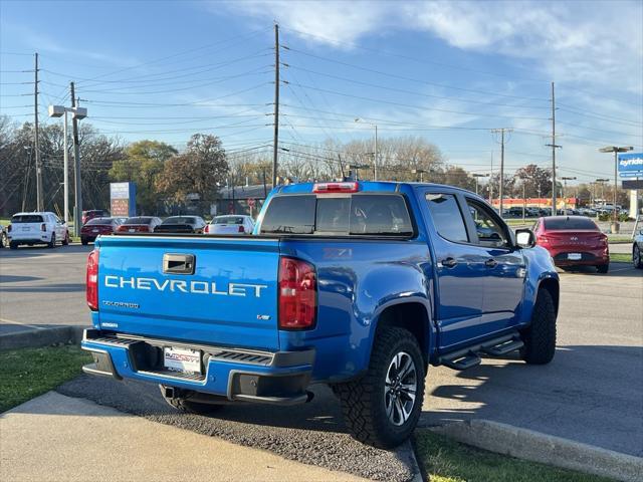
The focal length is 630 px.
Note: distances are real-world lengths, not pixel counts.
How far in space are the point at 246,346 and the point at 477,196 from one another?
3.45 meters

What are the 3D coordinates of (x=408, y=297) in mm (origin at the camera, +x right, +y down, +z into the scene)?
(641, 419, 4680)

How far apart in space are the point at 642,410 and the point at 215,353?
12.9ft

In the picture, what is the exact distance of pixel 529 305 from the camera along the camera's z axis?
7.04 m

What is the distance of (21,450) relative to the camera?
4504 mm

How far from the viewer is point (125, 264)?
4.48 metres

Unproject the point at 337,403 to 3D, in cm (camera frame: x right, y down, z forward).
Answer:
(14, 146, 570)

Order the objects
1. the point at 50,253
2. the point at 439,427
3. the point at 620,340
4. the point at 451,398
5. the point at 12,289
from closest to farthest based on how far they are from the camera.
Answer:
1. the point at 439,427
2. the point at 451,398
3. the point at 620,340
4. the point at 12,289
5. the point at 50,253

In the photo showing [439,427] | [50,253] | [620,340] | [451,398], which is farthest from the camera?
[50,253]

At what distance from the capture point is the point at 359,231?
5.71 metres

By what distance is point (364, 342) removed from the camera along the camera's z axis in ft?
13.8

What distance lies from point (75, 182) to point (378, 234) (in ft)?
126

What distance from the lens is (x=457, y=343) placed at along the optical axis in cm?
565

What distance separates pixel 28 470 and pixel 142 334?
1115mm

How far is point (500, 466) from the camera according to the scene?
4.24 m

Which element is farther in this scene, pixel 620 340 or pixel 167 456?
pixel 620 340

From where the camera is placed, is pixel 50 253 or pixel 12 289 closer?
pixel 12 289

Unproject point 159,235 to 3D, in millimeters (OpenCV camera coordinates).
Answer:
(-1130, -38, 4422)

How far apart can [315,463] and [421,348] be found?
4.45 ft

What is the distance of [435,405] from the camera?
5719mm

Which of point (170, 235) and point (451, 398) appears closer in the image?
point (170, 235)

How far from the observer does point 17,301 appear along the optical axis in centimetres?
1205

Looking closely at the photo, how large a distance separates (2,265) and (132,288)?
19.1 m
